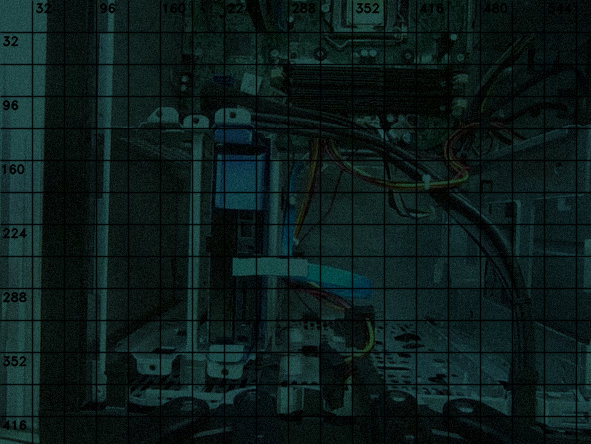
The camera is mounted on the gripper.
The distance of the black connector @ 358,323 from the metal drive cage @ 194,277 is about 86 mm.
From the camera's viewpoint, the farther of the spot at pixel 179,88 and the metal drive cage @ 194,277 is the spot at pixel 179,88.
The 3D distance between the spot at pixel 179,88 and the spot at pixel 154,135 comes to 141 mm.
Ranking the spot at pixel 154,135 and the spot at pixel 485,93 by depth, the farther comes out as the spot at pixel 485,93.
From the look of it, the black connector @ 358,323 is 188 mm from the camera.
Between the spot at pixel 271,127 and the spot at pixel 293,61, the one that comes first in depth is the spot at pixel 271,127.
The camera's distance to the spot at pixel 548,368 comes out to 193 mm.
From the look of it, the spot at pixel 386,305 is 330 mm from the camera.
